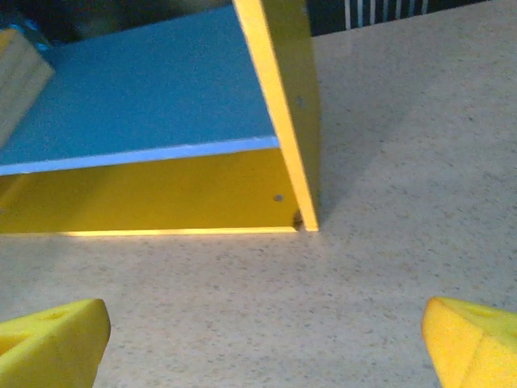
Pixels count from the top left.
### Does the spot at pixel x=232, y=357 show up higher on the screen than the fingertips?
No.

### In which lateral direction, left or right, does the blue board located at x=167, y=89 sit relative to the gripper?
Left for the blue board located at x=167, y=89.

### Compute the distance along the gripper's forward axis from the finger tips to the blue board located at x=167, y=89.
Approximately 21.6 cm.

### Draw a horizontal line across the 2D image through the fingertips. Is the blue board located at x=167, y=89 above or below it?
In the 2D image, the blue board located at x=167, y=89 is above the fingertips.

